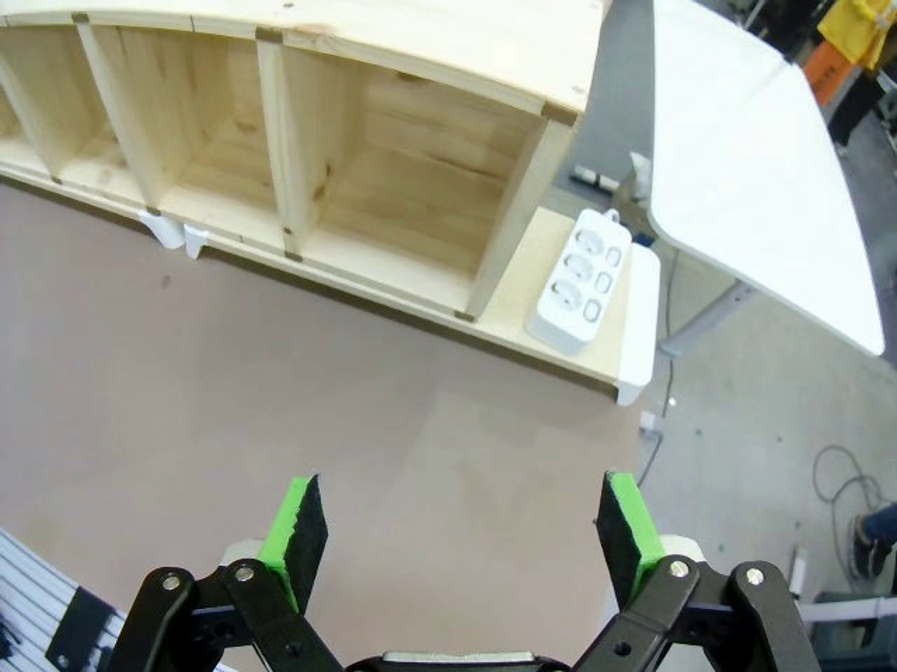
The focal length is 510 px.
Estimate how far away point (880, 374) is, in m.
1.97
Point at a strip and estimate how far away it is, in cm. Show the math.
Location: (576, 282)
Edges: (554, 266), (612, 293)
Apparent size = √((612 − 554)² + (293 − 266)²) = 64 px
Real size ≈ 6.9 cm
Depth = focal length × real size / apparent size = 510 × 6.9 / 64 = 55.0 cm
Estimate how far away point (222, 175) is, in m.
0.53
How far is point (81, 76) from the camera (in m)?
0.46
